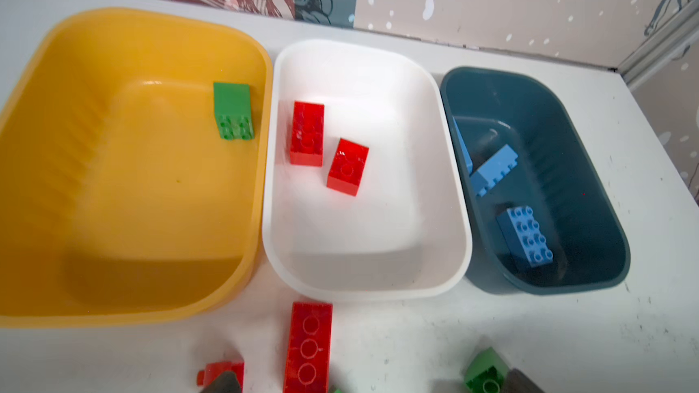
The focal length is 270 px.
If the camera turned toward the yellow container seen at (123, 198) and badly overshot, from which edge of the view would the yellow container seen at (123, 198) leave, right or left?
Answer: Right.
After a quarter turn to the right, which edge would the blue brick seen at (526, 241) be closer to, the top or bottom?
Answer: Bottom.
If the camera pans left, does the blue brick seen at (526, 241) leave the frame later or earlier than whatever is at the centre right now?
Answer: Earlier.
